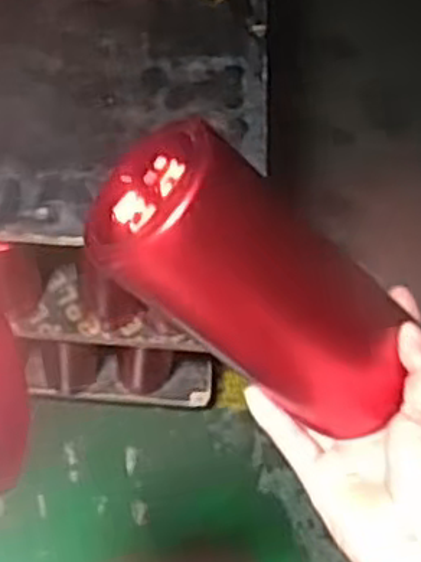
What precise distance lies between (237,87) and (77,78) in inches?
7.64

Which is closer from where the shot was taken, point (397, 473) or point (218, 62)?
point (397, 473)

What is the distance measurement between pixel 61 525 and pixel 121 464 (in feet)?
0.531

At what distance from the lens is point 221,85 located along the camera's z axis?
115.7cm

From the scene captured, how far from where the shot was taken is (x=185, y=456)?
5.164ft

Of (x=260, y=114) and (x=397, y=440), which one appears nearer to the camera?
(x=397, y=440)

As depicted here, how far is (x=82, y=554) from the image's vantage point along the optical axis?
5.337 feet

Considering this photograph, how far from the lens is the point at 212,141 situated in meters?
0.425

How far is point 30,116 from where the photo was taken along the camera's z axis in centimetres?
108.8

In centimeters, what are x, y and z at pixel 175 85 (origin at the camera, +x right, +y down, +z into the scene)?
(-4.4, -23.9, 116.2)

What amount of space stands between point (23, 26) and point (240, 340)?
2.706ft

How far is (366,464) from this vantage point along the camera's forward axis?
1.631 ft

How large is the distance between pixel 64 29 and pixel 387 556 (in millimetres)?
890

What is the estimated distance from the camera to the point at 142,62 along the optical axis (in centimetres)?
118.0

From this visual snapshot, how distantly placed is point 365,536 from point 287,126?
1.241 meters

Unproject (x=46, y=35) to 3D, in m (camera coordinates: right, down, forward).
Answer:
(-0.204, -0.306, 1.170)

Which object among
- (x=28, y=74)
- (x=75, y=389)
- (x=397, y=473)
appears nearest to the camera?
(x=397, y=473)

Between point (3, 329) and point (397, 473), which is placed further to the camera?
point (3, 329)

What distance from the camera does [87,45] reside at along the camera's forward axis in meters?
1.164

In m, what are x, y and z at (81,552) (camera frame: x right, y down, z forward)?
(-0.227, 0.479, 1.626)

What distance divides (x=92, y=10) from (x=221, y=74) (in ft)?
0.617

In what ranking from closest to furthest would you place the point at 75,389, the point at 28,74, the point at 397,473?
the point at 397,473 < the point at 28,74 < the point at 75,389

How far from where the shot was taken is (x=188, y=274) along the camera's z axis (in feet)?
1.426
